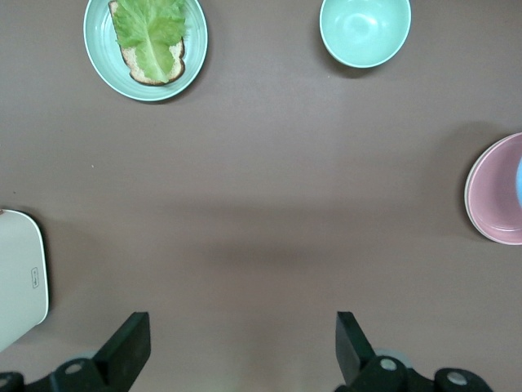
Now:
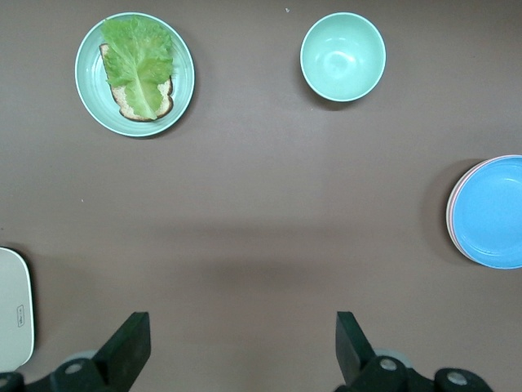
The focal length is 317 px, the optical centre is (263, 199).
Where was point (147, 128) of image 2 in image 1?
[158, 93]
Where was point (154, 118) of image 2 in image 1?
[166, 81]
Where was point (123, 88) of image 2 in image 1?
[133, 49]
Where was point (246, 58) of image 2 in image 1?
[262, 19]
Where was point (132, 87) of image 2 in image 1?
[143, 48]
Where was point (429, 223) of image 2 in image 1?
[444, 198]
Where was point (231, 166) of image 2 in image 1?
[243, 134]
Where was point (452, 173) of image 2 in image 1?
[472, 147]
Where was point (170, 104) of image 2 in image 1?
[182, 67]
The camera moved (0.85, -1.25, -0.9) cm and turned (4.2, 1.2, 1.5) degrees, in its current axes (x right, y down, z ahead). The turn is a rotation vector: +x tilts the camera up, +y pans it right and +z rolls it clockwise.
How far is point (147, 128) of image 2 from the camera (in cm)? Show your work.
In image 1: (158, 93)
Lens distortion: small
With the camera's turn undone = (158, 93) rotated by (-4.2, -1.2, -1.5) degrees = (150, 120)
Parallax in y = 120 - 128 = -8 px, too small to triangulate
Depth ~ 54.6 cm
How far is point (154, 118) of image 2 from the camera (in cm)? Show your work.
In image 1: (166, 81)
Lens distortion: small
With the camera's turn undone = (166, 81) rotated by (-4.2, -1.2, -1.5) degrees = (158, 109)
Parallax in y = 109 - 118 = -9 px, too small to triangulate
Depth ~ 52.5 cm
